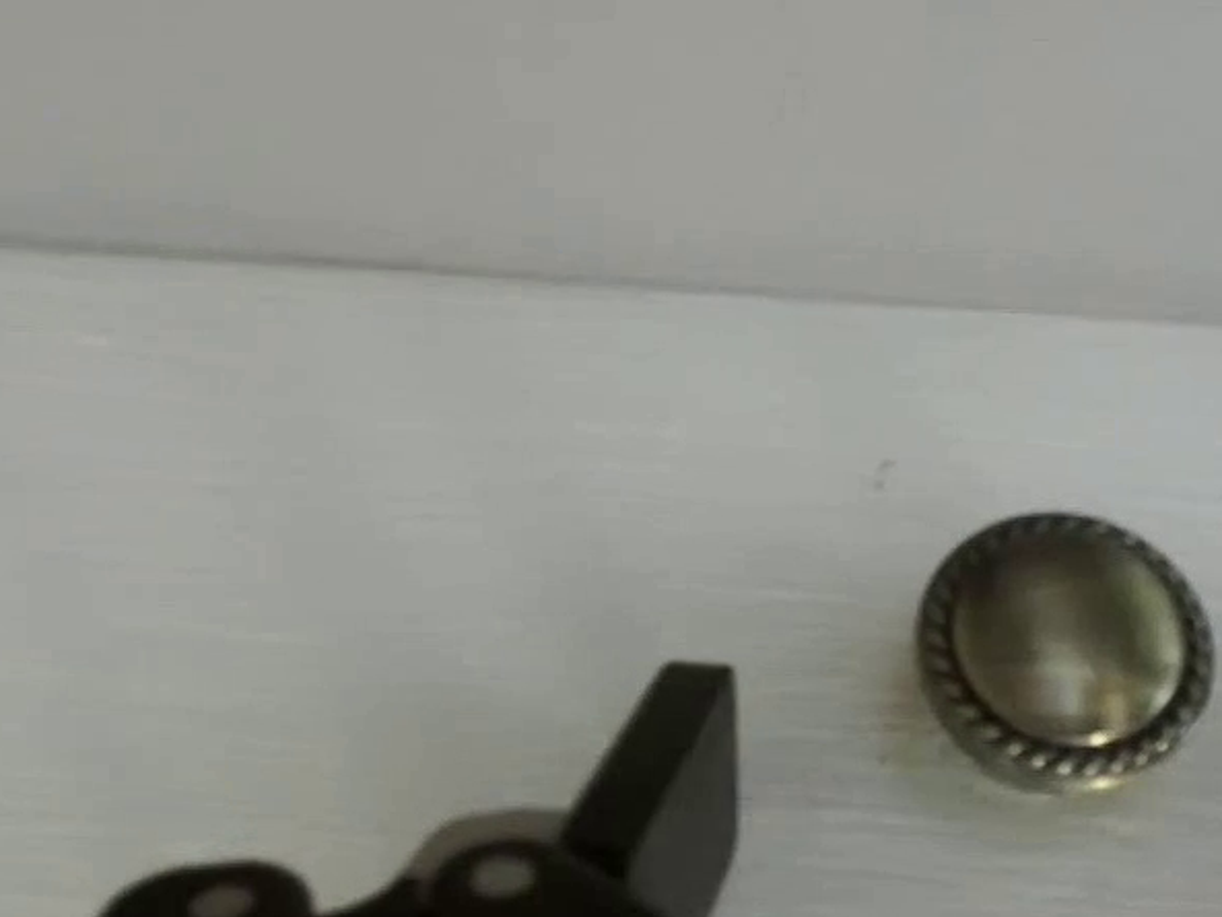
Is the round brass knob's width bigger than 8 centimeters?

No.

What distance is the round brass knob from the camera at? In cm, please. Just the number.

17.4

